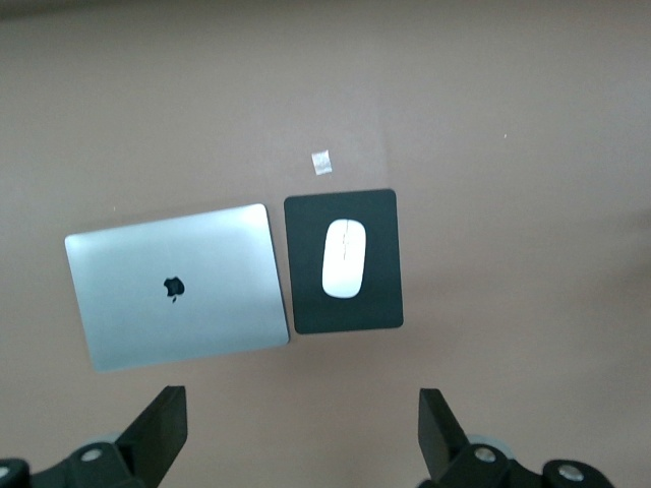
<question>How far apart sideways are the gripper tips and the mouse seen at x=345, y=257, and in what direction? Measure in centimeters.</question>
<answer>From here, 3.4 cm to the right.</answer>
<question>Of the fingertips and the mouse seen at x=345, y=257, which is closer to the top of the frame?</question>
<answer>The mouse seen at x=345, y=257 is nearer the top of the frame than the fingertips.</answer>
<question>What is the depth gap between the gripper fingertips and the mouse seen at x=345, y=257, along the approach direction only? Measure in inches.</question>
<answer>Something like 16.3 in.</answer>
